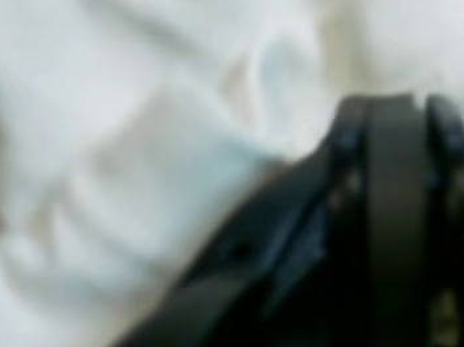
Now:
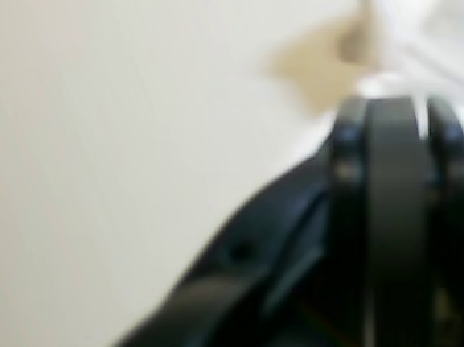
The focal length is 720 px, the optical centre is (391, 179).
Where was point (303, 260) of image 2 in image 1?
on the gripper
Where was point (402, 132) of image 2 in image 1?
on the gripper
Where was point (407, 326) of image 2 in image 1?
on the gripper
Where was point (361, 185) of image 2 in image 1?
on the gripper
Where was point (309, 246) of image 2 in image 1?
on the gripper
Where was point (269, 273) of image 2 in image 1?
on the gripper
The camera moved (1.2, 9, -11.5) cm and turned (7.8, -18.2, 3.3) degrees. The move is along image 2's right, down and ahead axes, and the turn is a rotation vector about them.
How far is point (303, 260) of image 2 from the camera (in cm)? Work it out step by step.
Match in image 1: it moves with the camera, so can't triangulate
Depth ≈ 8.8 cm
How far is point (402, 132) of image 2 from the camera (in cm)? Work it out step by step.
Match in image 1: it moves with the camera, so can't triangulate
Depth ≈ 10.8 cm
